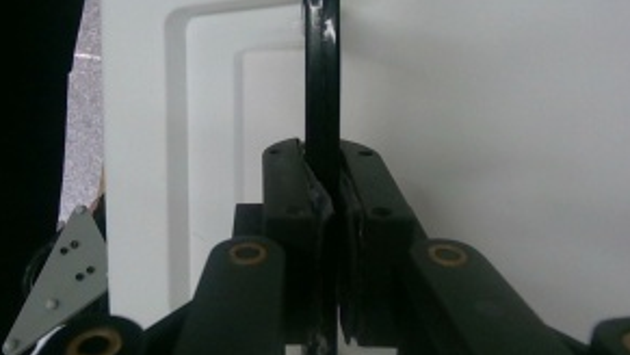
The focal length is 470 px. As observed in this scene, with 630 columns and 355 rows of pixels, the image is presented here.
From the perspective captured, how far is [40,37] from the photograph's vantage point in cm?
101.9

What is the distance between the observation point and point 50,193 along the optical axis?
1.13m

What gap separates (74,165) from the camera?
3.971 ft

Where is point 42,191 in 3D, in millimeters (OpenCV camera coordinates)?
(-672, 35, 1107)

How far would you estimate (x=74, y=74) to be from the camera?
3.874 feet

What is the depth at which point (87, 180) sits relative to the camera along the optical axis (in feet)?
3.94

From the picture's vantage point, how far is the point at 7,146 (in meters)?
1.01

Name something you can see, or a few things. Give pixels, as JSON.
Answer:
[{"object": "box lid", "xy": [520, 87]}, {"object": "thin black handle", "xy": [321, 53]}]

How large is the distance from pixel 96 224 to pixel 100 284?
0.144ft

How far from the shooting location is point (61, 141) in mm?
1137

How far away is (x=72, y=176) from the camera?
121.8 cm

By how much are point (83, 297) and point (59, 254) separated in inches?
1.30

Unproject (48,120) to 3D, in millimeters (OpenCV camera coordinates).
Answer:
(-652, -140, 1093)
